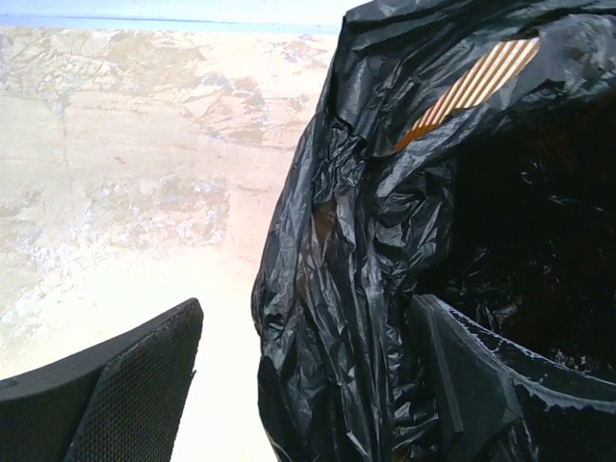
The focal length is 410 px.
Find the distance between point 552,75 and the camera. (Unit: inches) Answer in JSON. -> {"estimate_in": 6.0}
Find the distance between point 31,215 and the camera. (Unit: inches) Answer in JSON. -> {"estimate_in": 16.9}
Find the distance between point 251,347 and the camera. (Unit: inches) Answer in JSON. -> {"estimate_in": 16.0}
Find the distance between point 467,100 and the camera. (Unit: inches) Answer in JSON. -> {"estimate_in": 6.0}
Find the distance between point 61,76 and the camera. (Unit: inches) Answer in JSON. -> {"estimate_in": 19.4}
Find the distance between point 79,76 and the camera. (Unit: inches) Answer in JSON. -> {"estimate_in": 19.5}
